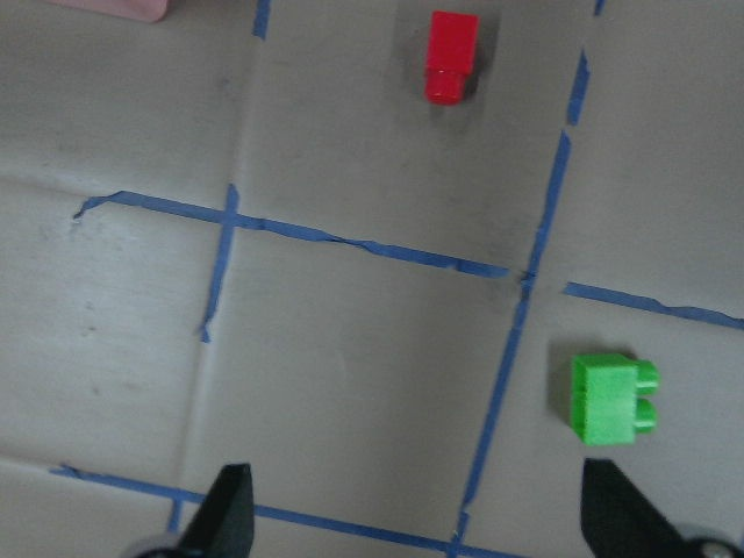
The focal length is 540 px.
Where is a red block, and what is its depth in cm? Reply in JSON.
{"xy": [450, 58], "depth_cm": 36.6}
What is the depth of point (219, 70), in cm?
40.2
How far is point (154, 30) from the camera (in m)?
0.397
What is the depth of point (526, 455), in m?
0.447
